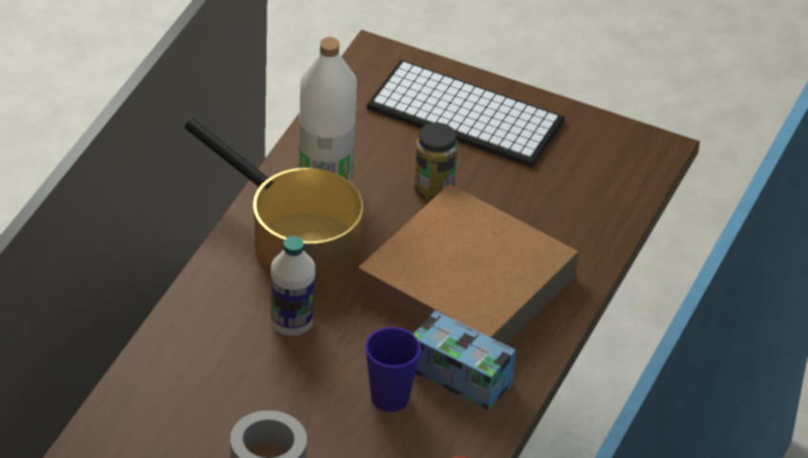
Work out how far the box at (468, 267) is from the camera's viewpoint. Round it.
roughly 4.8 m

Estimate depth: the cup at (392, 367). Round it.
roughly 4.6 m

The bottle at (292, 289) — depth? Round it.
roughly 4.7 m

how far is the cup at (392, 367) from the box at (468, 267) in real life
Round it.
roughly 0.3 m

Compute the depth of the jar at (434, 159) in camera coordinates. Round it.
roughly 4.9 m

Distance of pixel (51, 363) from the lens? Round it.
roughly 5.0 m

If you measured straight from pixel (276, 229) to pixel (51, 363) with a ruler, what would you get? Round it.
roughly 0.4 m

